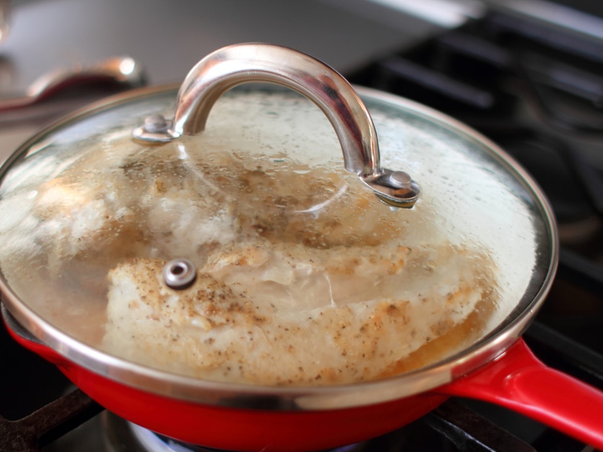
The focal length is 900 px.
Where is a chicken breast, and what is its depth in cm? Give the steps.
Position in the image: (296, 311)
Edges: (107, 323), (491, 299)
Span in the image = √((491 - 107)² + (323 - 299)²) = 385 px
Real span ≈ 15.9 cm
Depth = focal length × real span / span in the image = 900 × 15.9 / 385 = 37.2 cm
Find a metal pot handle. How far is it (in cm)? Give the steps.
Position in the image: (298, 80)
Edges: (188, 73), (418, 187)
Span in the image = √((418 - 188)² + (187 - 73)²) = 257 px
Real span ≈ 11.5 cm
Depth = focal length × real span / span in the image = 900 × 11.5 / 257 = 40.3 cm
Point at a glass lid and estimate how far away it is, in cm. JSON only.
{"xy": [268, 237], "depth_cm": 39.0}
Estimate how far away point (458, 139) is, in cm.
48.5
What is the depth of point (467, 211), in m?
0.423
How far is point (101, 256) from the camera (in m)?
0.391
